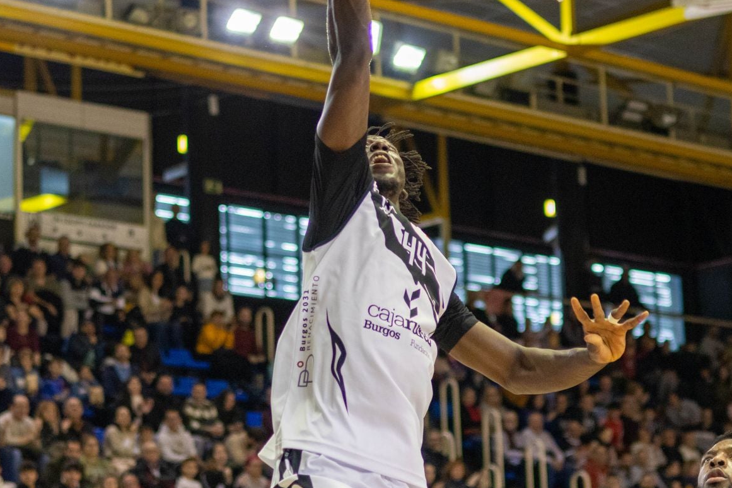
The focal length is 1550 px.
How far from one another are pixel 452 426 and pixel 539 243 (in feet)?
25.8

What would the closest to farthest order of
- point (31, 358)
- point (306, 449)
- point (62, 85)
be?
point (306, 449), point (31, 358), point (62, 85)

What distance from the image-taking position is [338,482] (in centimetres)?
419

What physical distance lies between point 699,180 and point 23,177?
34.7ft

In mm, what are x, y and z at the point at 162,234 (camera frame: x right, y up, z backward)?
(-3069, 147, -23393)

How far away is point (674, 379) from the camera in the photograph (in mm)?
23357

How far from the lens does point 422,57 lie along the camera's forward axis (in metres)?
20.3

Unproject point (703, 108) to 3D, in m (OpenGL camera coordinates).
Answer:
(5.86, 2.35, -26.89)

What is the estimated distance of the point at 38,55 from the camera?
1952 centimetres

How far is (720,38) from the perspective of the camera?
2422 centimetres

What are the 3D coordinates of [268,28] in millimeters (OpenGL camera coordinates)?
(-1211, 2677, -19262)

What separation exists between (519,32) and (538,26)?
1.79 ft

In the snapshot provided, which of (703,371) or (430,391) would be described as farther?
(703,371)

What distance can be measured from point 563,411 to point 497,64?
5.26 meters

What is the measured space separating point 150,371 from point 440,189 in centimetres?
712

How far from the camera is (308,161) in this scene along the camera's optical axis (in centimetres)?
2603

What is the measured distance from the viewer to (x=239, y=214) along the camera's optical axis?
25.1 metres

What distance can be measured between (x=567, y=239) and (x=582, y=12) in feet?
18.4

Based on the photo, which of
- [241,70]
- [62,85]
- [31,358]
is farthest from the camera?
[62,85]

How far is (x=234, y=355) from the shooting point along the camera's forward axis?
19.9 m

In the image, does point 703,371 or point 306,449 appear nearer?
point 306,449

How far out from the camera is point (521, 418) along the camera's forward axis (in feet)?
71.7

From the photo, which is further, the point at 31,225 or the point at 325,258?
the point at 31,225
